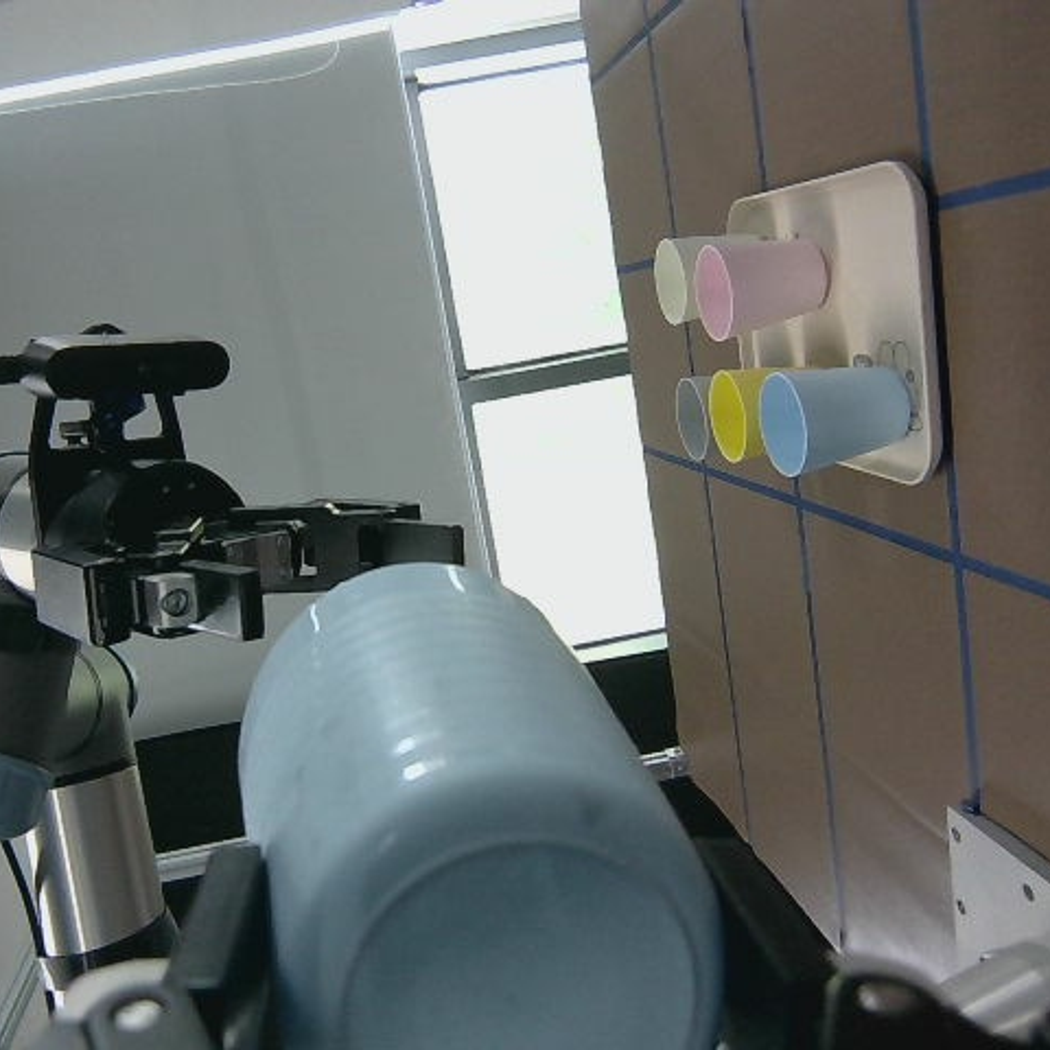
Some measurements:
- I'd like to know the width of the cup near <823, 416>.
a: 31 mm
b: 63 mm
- b: 63 mm
